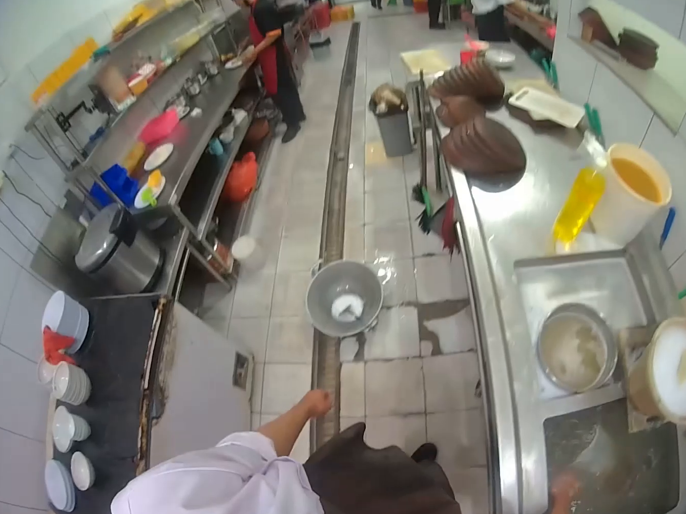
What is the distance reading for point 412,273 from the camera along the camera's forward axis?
182.1cm

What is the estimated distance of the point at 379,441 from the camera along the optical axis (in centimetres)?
132.0

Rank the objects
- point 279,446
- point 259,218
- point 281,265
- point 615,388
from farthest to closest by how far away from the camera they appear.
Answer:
point 259,218
point 281,265
point 615,388
point 279,446

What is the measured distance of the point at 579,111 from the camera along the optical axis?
3.352ft

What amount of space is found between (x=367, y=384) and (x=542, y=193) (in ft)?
4.075

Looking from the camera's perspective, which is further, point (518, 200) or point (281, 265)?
point (281, 265)

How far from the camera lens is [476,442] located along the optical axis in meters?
1.131

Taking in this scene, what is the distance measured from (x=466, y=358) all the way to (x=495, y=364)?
895 millimetres

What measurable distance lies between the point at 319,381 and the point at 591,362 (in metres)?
1.355

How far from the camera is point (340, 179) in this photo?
2455 millimetres

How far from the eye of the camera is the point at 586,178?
1.972 ft

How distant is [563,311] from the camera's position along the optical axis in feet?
2.394

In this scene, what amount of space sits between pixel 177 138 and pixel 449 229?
1736 mm

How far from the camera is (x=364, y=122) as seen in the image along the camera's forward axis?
2.806 metres

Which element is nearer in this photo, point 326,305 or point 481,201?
point 481,201

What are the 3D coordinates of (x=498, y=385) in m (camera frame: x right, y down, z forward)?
(0.360, 0.302, 0.628)

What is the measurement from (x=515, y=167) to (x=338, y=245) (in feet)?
4.386

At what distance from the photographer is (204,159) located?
2.039 metres

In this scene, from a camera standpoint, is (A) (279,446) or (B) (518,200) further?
(B) (518,200)

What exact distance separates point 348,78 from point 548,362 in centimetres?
384.8

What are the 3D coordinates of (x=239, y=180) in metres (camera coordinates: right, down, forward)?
(-0.800, -0.584, 2.283)

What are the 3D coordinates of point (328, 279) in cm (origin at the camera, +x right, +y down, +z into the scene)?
(-9.1, 13.7, 191.0)

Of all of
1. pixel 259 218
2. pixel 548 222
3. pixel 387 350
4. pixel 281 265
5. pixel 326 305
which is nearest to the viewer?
pixel 548 222
